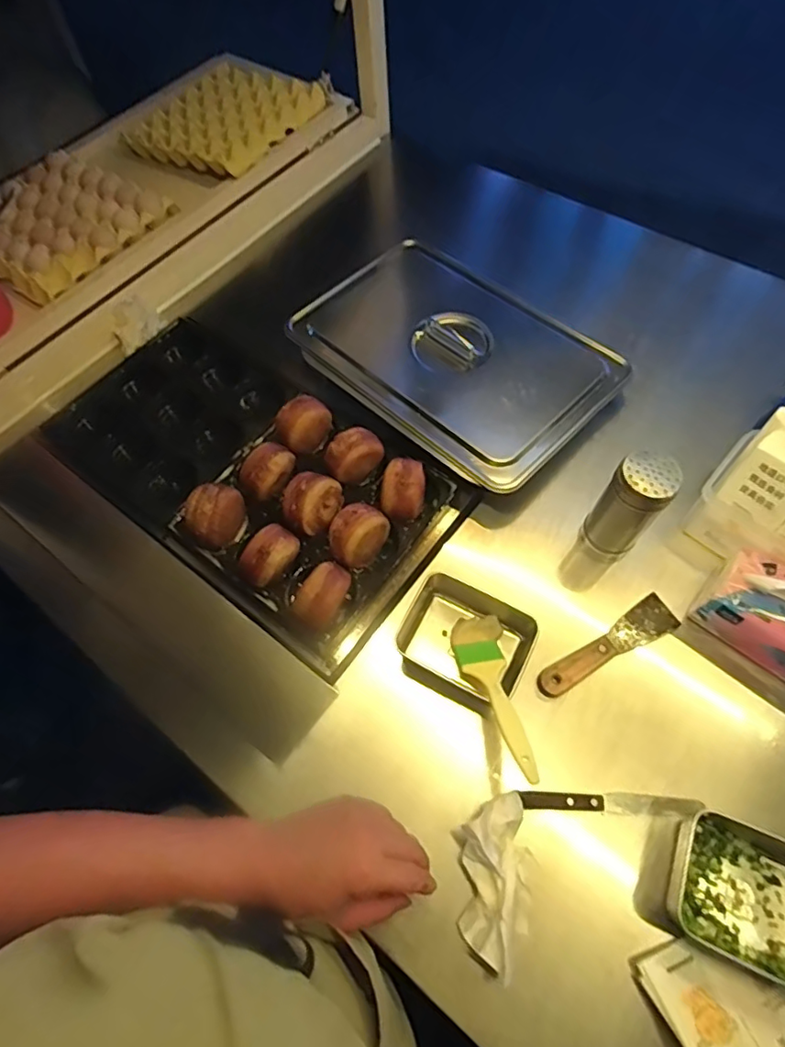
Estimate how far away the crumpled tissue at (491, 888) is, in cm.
52.2
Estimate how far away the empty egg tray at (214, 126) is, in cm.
106.1
